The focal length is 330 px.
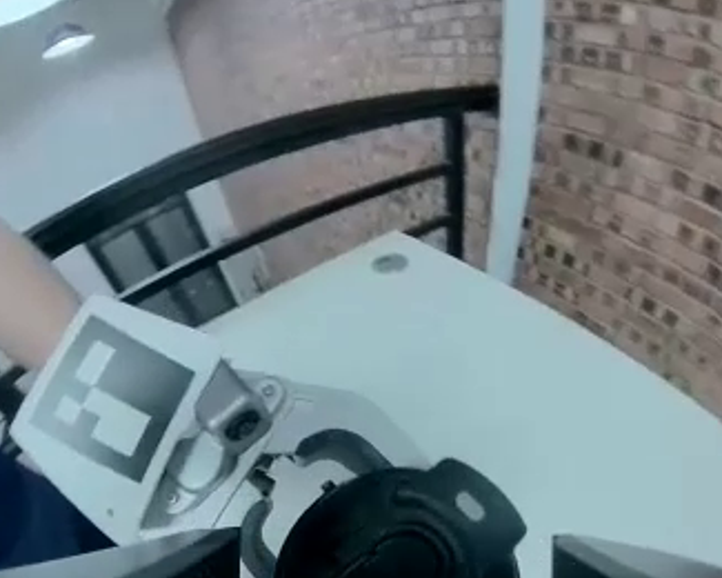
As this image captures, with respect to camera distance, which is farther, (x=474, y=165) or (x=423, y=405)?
(x=474, y=165)

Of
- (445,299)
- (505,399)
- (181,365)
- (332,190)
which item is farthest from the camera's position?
(332,190)

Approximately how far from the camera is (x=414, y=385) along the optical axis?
1.286 feet

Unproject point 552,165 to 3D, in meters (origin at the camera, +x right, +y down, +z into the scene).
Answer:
(0.584, -0.415, 0.974)

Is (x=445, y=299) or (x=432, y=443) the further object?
(x=445, y=299)

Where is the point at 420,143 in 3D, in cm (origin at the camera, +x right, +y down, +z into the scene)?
(23.8, -61.5, 139.6)

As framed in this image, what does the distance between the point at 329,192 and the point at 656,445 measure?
2123 mm

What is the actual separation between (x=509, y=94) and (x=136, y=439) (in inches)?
43.26

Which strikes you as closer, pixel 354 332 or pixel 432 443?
pixel 432 443

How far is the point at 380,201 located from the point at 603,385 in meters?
1.550

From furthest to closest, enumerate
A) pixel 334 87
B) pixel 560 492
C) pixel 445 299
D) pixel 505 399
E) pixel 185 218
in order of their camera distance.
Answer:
pixel 185 218 > pixel 334 87 > pixel 445 299 > pixel 505 399 > pixel 560 492

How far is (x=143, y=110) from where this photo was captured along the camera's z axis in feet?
12.110

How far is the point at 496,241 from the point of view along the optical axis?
113.0 centimetres

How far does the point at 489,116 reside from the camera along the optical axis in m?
1.088

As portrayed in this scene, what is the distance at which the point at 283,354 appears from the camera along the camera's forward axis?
47.2cm

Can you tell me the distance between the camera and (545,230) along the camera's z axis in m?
1.077

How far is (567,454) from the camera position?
283mm

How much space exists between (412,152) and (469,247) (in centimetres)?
48.2

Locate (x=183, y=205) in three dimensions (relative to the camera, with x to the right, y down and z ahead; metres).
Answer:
(-1.742, -0.875, 3.238)

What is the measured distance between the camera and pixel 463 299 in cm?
50.9

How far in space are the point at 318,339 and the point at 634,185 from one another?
93.4 cm

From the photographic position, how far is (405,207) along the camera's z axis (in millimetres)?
1638

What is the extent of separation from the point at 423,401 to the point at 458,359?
8.1cm
